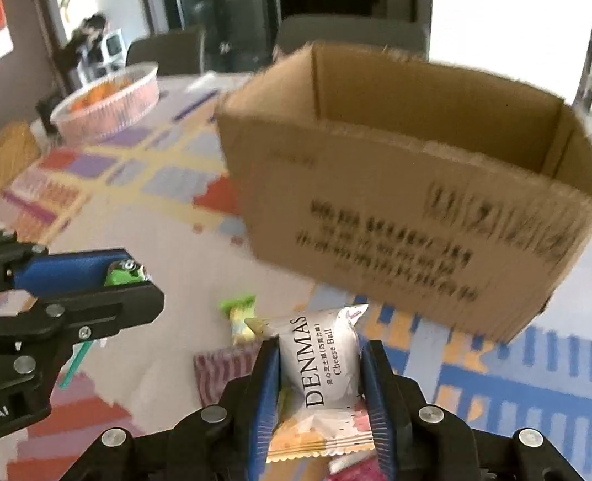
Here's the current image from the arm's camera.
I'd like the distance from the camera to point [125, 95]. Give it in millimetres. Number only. 538
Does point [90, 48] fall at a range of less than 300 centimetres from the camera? Yes
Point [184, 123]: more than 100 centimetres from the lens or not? No
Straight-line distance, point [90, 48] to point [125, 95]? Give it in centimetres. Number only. 176.0
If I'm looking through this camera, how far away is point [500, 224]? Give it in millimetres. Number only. 147
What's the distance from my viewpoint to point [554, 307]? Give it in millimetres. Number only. 231
